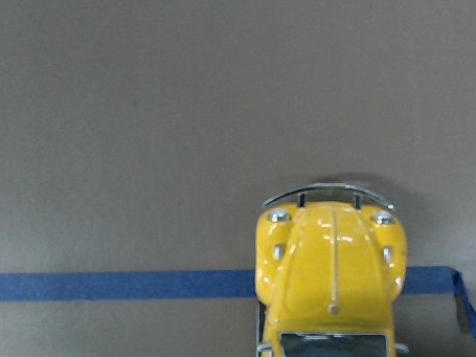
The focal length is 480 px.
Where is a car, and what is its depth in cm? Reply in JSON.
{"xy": [331, 322], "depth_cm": 14.0}
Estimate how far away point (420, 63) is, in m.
0.169
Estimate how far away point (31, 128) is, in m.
0.168
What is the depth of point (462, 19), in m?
0.168
